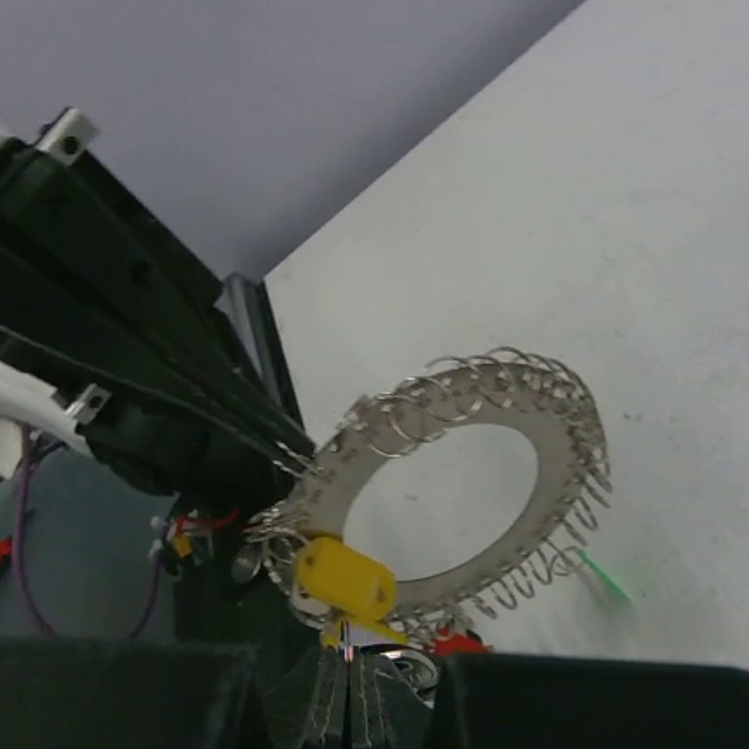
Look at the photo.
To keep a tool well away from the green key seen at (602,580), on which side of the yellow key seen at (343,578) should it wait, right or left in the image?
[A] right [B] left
[B]
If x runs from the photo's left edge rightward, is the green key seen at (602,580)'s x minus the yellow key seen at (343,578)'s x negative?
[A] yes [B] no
[B]
